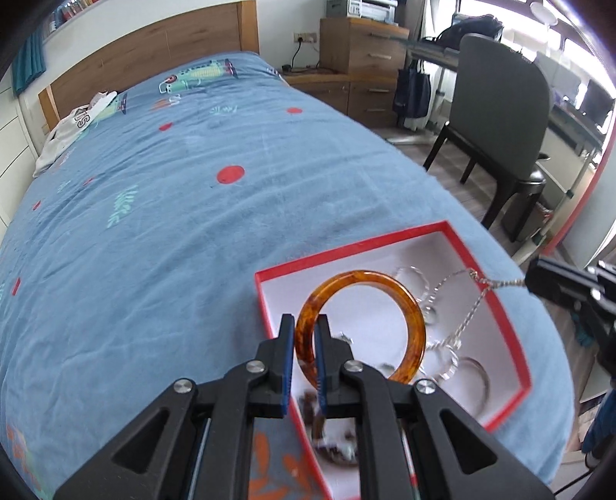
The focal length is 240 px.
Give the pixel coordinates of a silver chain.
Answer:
(472, 312)

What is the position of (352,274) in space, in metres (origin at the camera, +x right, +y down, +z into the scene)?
(0.026, 0.008, 0.129)

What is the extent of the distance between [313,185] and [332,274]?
0.138 meters

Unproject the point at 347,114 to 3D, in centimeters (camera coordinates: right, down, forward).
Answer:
(28.4, -97.1, 135.9)

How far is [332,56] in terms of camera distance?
45.25 inches

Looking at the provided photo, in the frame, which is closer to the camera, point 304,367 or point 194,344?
point 304,367

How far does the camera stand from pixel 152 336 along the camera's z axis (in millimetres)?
187

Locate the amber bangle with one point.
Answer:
(359, 327)

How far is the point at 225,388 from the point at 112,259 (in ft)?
0.961

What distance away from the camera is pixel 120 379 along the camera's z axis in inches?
6.14

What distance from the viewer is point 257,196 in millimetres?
296

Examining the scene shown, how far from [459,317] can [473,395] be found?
8.3 cm

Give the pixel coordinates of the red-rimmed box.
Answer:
[508, 334]

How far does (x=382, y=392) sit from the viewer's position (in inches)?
2.51

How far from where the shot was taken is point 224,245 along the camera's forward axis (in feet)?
0.823

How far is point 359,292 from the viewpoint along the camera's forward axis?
218mm

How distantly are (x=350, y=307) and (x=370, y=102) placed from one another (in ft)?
5.341

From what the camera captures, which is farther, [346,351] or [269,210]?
[269,210]

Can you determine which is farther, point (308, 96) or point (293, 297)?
point (308, 96)

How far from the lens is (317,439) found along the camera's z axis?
0.463 ft
